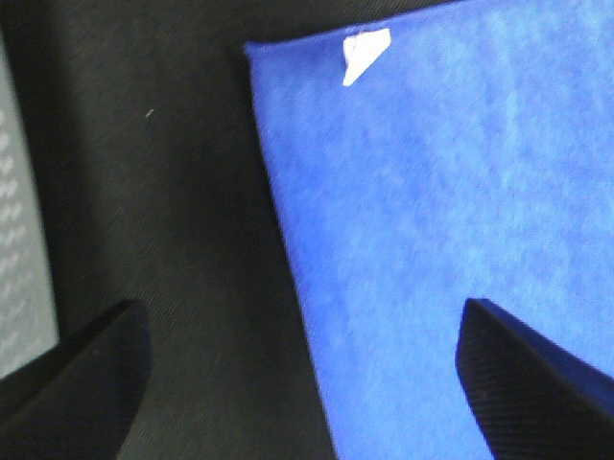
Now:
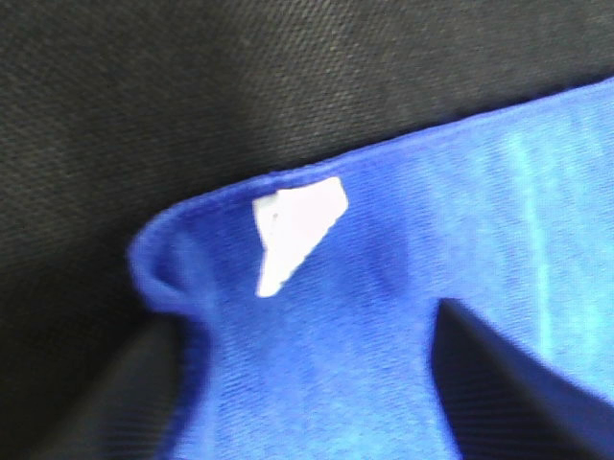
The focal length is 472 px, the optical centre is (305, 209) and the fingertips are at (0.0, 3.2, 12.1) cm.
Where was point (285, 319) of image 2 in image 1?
[354, 103]
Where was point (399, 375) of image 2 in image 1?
[416, 142]
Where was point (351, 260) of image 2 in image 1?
[391, 76]
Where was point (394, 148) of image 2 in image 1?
[421, 14]
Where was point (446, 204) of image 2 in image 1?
[450, 50]
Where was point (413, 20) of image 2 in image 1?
out of view
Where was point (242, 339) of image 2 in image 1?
[332, 108]
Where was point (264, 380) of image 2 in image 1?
[342, 131]
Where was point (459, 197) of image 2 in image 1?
[458, 47]
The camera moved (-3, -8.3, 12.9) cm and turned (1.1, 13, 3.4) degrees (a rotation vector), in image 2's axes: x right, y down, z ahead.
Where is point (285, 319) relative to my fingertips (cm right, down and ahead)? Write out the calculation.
Same point in image 1: (354, 103)
Lens distortion: small
With the camera's turn undone = (354, 103) rotated by (-1.1, -13, -3.4) degrees = (240, 113)
Disparity in y = 113 − 319 = -206 px
Pixels from centre = 113 − 209 = -96 px
Depth = (focal length × move down − pixels from centre × move ahead) ÷ disparity = (472 × (-8.3) − (-96) × 12.9) ÷ (-206) = (-3917.6 − (-1238.4)) ÷ (-206) = -2679.2 ÷ (-206) = 13.0 cm
Right of the camera = (x − centre x) × depth ÷ focal length = (285 − 305) × 13.0 ÷ 472 = -0.6 cm
Down from the camera = (y − centre y) × depth ÷ focal length = (319 − 209) × 13.0 ÷ 472 = 3.0 cm
From the fingertips = (right, down, depth) − fingertips = (-0.6, 3.0, 13.0) − (0.0, 3.2, 12.1) = (-0.6, -0.2, 0.9) cm
Would the fingertips close on that exact spot? maybe
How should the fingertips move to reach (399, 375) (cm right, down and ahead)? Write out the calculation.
Same point in image 1: (416, 142)
Lens distortion: small
With the camera's turn undone = (416, 142) rotated by (-1.1, -13, -3.4) degrees = (303, 150)
Disparity in y = 150 − 375 = -225 px
Pixels from centre = 150 − 209 = -59 px
Depth = (focal length × move down − pixels from centre × move ahead) ÷ disparity = (472 × (-8.3) − (-59) × 12.9) ÷ (-225) = (-3917.6 − (-761.1)) ÷ (-225) = -3156.5 ÷ (-225) = 14.0 cm
Right of the camera = (x − centre x) × depth ÷ focal length = (399 − 305) × 14.0 ÷ 472 = 2.8 cm
Down from the camera = (y − centre y) × depth ÷ focal length = (375 − 209) × 14.0 ÷ 472 = 4.9 cm
From the fingertips = (right, down, depth) − fingertips = (2.8, 4.9, 14.0) − (0.0, 3.2, 12.1) = (2.8, 1.7, 1.9) cm
Would the fingertips close on that exact spot? no
